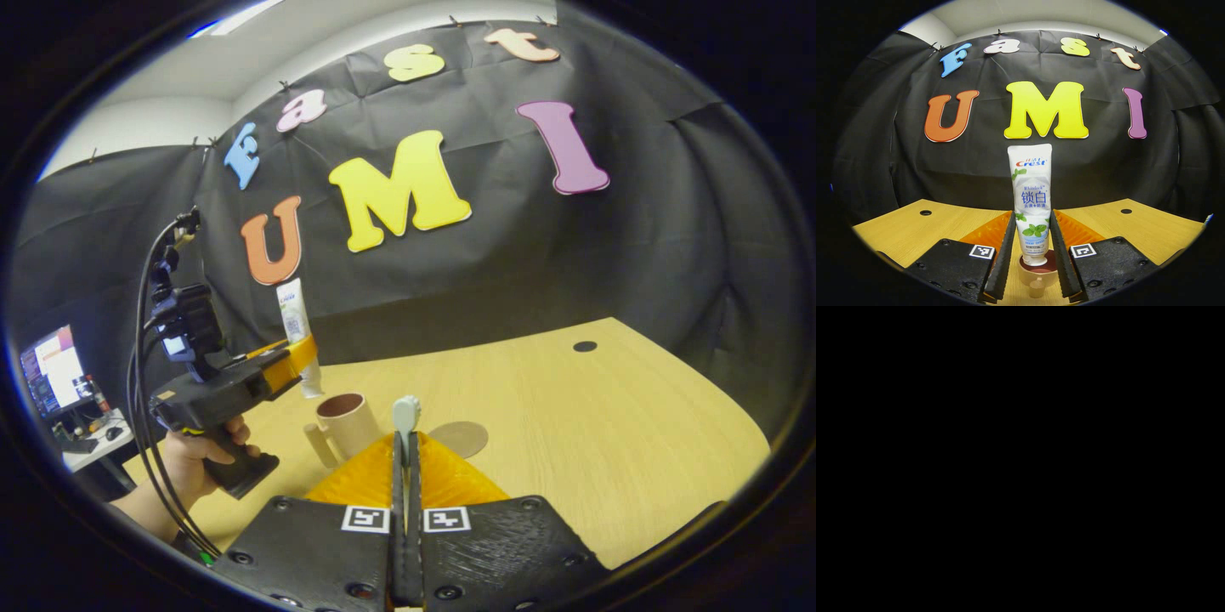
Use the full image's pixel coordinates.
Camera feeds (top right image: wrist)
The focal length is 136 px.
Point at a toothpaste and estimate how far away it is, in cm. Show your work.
Location: (1031, 200)
Edges: (1014, 205), (1051, 205)
Span in the image = 1051 - 1014 = 37 px
True span ≈ 3.5 cm
Depth = focal length × true span / span in the image = 136 × 3.5 / 37 = 12.9 cm
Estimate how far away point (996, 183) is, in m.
0.56
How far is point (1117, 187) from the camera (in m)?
0.57
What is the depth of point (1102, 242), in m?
0.06
